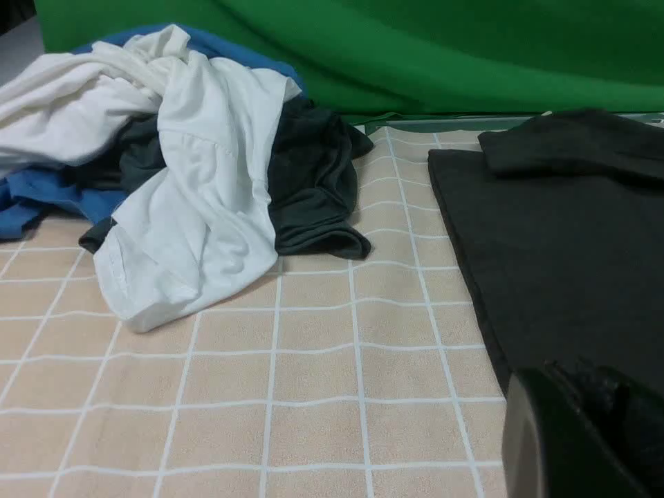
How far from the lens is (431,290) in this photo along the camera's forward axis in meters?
0.392

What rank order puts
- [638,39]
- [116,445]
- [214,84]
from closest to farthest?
[116,445], [214,84], [638,39]

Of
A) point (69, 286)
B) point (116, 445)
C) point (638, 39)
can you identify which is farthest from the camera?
point (638, 39)

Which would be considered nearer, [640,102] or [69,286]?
[69,286]

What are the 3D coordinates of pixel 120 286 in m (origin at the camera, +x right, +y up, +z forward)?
(-0.131, -0.023, 0.386)

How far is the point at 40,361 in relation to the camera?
1.131 feet

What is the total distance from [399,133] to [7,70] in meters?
0.511

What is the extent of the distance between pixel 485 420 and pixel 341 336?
0.093 metres

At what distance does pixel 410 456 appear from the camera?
0.288m

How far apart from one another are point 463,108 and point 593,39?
13.2 centimetres

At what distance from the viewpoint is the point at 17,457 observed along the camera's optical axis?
289mm

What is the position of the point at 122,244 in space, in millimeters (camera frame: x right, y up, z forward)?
(-138, 3, 410)

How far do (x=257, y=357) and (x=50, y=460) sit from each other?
0.367 feet

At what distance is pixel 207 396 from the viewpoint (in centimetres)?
31.9

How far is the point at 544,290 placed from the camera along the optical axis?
1.271ft

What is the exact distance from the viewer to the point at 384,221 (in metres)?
0.459

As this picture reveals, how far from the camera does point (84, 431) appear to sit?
30.2 cm

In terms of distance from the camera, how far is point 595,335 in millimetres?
352

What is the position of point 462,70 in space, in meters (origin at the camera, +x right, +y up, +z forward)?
(0.126, 0.173, 0.611)

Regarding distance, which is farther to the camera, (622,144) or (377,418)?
(622,144)

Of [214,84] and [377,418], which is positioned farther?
[214,84]

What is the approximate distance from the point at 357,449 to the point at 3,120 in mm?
378
